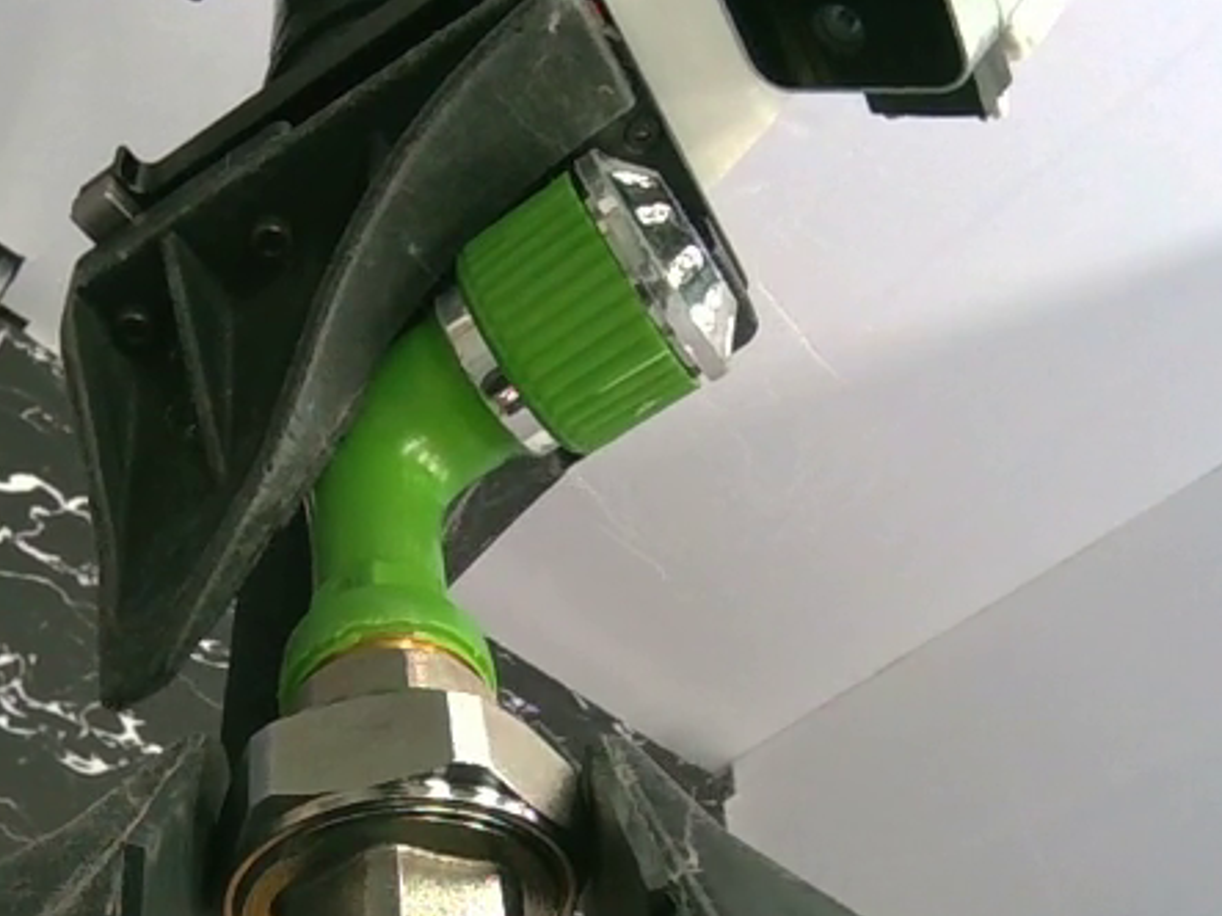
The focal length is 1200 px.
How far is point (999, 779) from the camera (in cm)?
88.9
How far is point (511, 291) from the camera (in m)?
0.168
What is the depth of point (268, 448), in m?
0.178
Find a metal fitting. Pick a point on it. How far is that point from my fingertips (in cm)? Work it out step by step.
Where the fingertips would meet: at (402, 764), depth ≈ 14.9 cm
Metal fitting: at (401, 884), depth ≈ 11.6 cm
Ahead = object depth − fingertip depth = 11.6 − 14.9 = -3.3 cm
Right of the fingertips ≈ 0.2 cm
Down from the fingertips ≈ 0.8 cm
Straight-line distance = √(ahead² + right² + down²) = √((-3.3)² + 0.2² + 0.8²) = 3.4 cm
